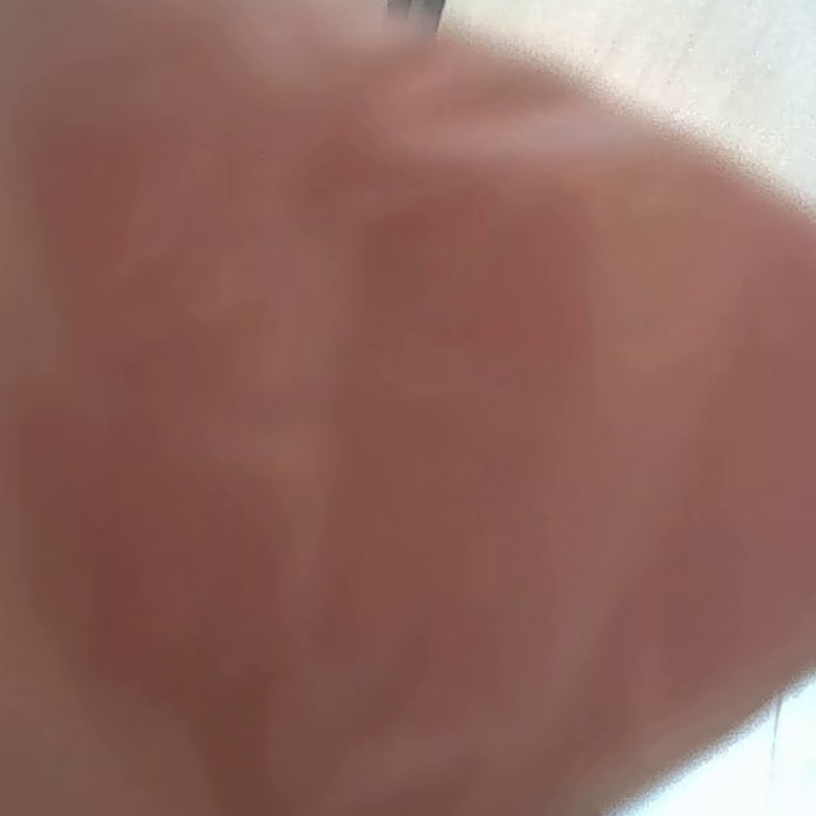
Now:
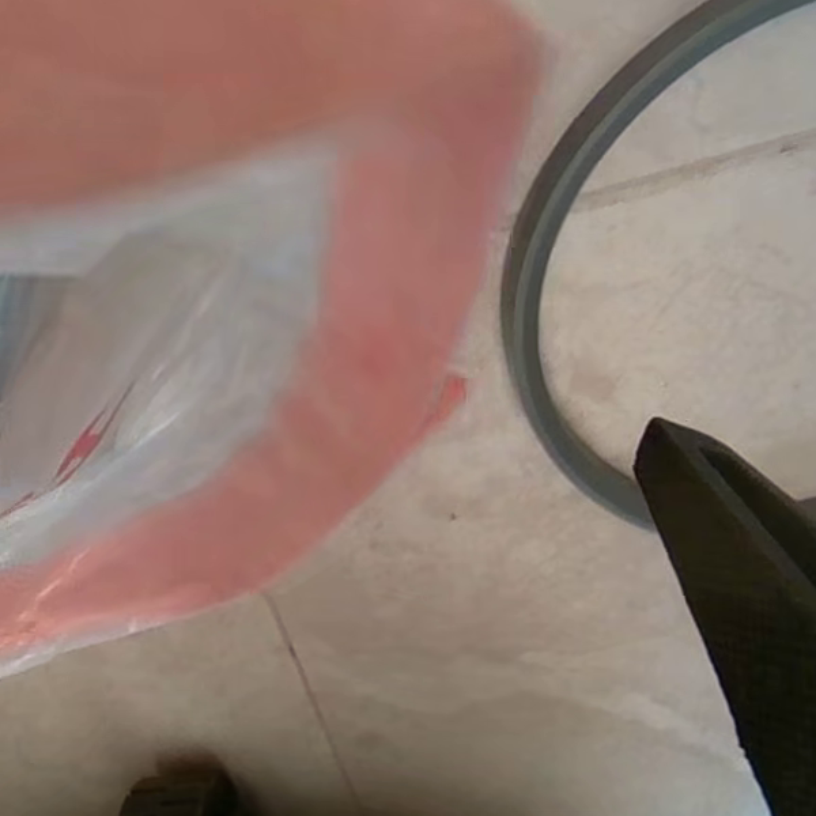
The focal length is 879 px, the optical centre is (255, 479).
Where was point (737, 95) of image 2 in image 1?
out of view
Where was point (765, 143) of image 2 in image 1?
out of view
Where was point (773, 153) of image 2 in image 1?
out of view
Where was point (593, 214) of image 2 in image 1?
out of view
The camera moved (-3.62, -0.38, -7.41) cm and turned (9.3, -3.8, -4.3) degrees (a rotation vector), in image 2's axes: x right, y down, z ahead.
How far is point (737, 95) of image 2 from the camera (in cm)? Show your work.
In image 1: out of view, so can't triangulate
Depth ≈ 34.6 cm
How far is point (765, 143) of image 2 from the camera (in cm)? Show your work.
In image 1: out of view, so can't triangulate
Depth ≈ 35.4 cm
